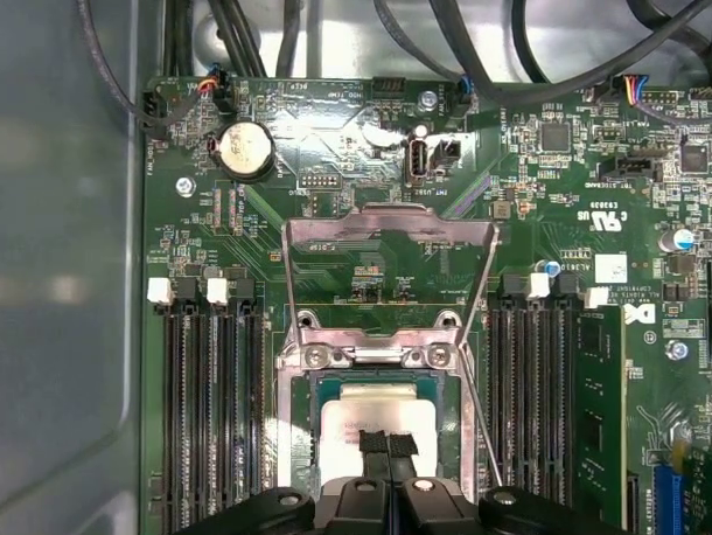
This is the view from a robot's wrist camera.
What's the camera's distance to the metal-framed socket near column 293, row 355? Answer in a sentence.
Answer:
The metal-framed socket near column 293, row 355 has a depth from the camera of 17.7 cm.
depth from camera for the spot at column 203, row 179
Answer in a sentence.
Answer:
The z-distance from the camera to the spot at column 203, row 179 is 18.2 cm.
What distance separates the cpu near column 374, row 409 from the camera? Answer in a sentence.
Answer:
In this image, the depth of the cpu near column 374, row 409 is roughly 17.1 cm.
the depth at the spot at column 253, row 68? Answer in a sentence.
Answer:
The spot at column 253, row 68 has a depth from the camera of 19.5 cm.
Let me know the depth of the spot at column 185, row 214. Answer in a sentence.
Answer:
The image puts the spot at column 185, row 214 at a depth of 18.1 cm.
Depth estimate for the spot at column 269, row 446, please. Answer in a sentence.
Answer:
The camera is separated from the spot at column 269, row 446 by 17.7 cm.
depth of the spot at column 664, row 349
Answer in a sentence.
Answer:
The camera sees the spot at column 664, row 349 at a depth of 18.3 cm.
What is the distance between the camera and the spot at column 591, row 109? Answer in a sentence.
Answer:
Looking through the camera, the spot at column 591, row 109 is about 18.8 cm away.
